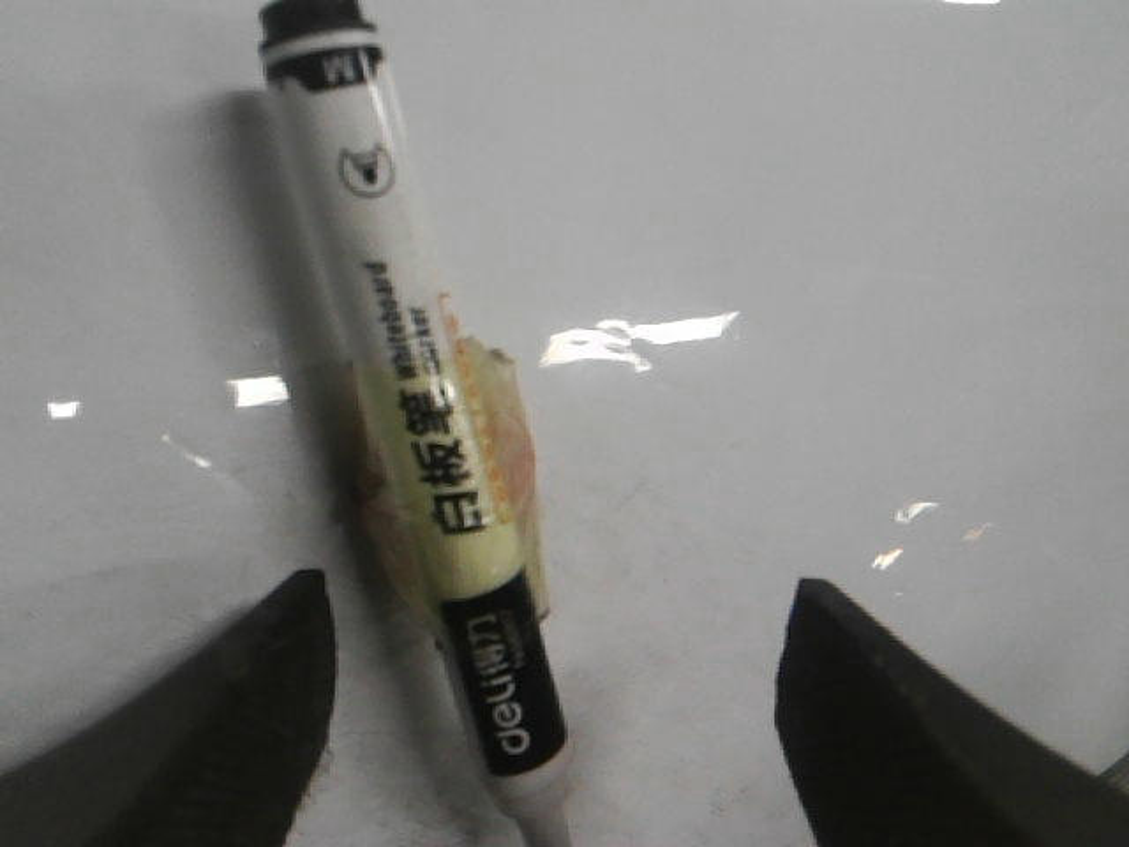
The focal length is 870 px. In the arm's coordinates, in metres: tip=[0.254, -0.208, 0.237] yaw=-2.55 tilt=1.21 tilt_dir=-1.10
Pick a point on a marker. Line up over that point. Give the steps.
Marker: at (424, 440)
Where the gripper would land: (546, 661)
Error right in the picture ≈ -0.025 m
Error up in the picture ≈ 0.012 m
Picture right, in the arm's axes = (cos(yaw), sin(yaw)) = (cos(-2.55), sin(-2.55)) = (-0.830, -0.558)
Picture up, in the arm's axes = (-sin(yaw), cos(yaw)) = (0.558, -0.830)
Move = error right * picture right + error up * picture up = -0.025 * (-0.830, -0.558) + 0.012 * (0.558, -0.830) = (0.027, 0.004) m
New position = tip + move = (0.254, -0.208) + (0.027, 0.004) = (0.281, -0.204) m
Distance to move = sqrt(0.027^2 + 0.004^2) = 0.027 m
Lined up before moving (within 0.02 m)? 0.027 >= 0.02, so no
